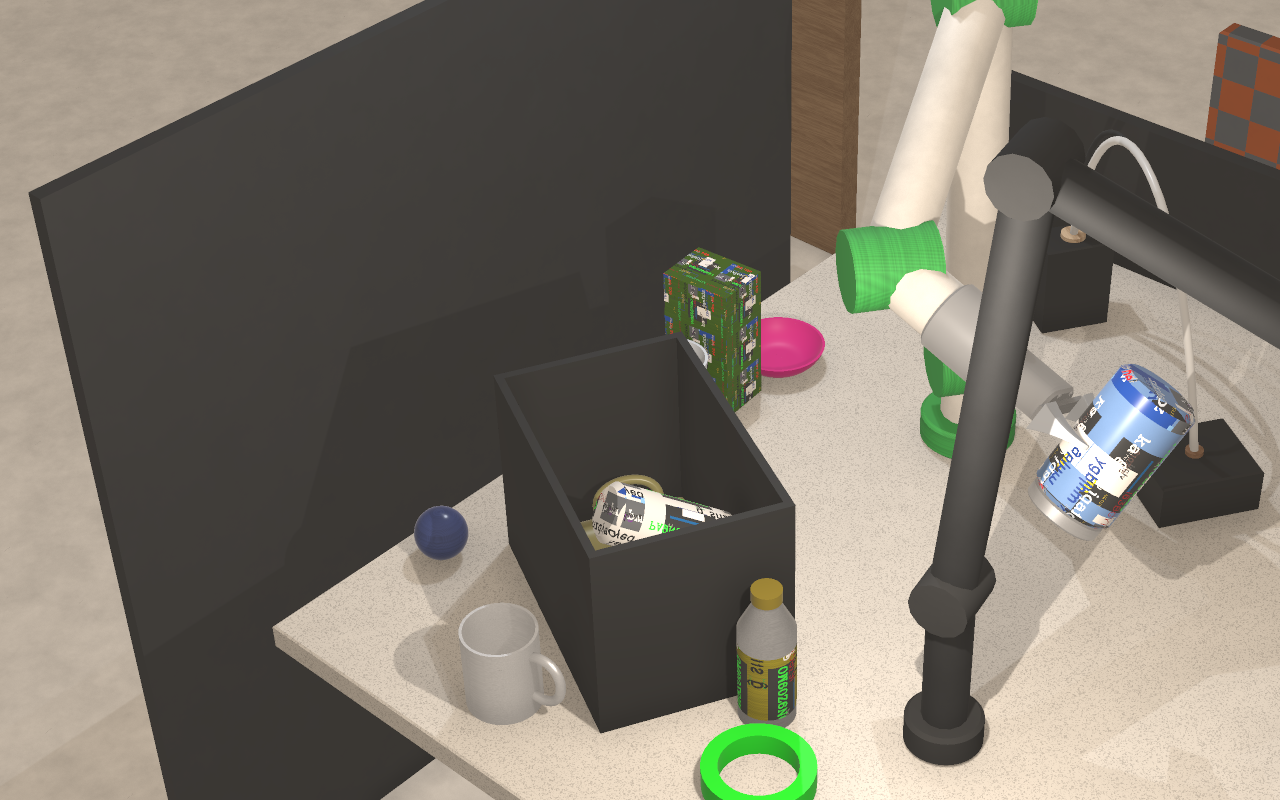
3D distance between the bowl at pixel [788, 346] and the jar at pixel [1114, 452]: 0.7 m.
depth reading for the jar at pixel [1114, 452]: 2.0 m.
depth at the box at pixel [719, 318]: 2.5 m.
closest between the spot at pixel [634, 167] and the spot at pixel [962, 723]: The spot at pixel [962, 723].
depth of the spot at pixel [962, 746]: 2.1 m.
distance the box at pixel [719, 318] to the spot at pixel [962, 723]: 0.6 m.
